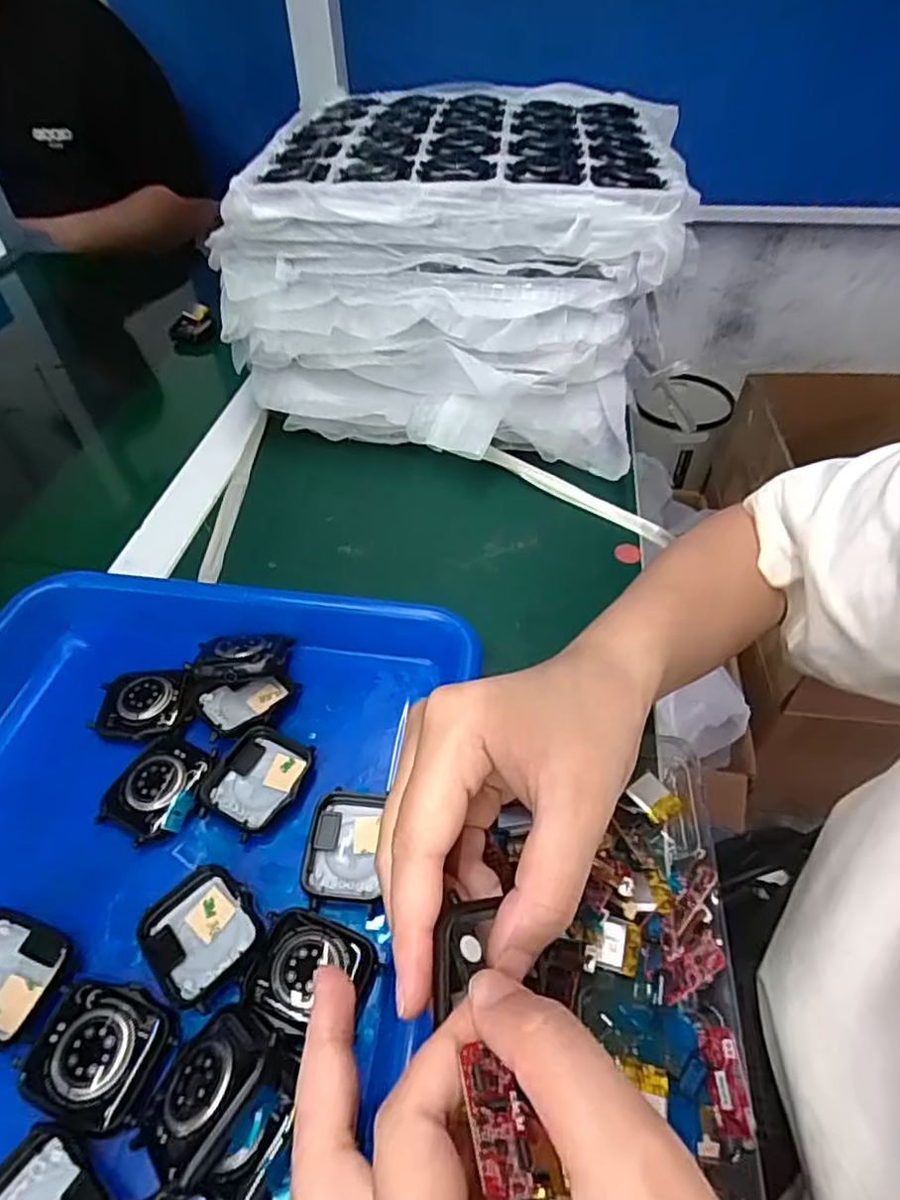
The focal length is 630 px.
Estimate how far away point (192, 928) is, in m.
0.230
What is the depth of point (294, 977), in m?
0.222
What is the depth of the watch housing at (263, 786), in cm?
27.8
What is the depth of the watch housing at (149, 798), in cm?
27.4
